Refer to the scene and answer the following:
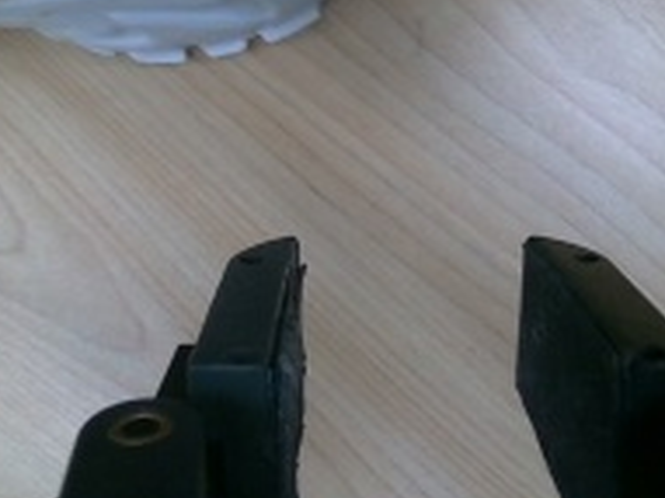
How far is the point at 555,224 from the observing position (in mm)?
192

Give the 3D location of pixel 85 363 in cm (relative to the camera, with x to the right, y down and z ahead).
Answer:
(-5.9, 2.7, 18.2)

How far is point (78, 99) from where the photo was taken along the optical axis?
179 mm

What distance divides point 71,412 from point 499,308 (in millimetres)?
108

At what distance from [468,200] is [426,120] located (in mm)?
23

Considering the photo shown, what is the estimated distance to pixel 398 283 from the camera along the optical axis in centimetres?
18.9

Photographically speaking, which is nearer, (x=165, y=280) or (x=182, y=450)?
(x=182, y=450)

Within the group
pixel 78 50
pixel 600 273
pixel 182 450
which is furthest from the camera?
pixel 78 50

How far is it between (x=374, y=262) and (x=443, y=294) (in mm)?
19

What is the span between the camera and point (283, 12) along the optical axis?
0.17 meters

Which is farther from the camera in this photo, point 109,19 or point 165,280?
point 165,280

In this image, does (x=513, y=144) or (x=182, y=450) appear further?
(x=513, y=144)

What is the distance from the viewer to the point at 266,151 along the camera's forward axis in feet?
0.60

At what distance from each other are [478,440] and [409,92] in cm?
9.0

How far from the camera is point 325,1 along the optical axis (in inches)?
7.23

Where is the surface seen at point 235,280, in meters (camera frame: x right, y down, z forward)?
(-0.012, 0.004, 0.093)

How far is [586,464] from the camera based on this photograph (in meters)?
0.08

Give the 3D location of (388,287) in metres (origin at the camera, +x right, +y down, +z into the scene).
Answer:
(0.014, 0.009, 0.188)

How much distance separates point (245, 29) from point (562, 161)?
0.280 ft

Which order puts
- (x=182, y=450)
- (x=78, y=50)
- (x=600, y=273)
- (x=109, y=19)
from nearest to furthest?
(x=182, y=450) < (x=600, y=273) < (x=109, y=19) < (x=78, y=50)

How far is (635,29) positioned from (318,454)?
5.30 inches

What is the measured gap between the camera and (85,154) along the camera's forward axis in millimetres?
180

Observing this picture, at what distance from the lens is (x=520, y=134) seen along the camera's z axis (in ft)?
0.62
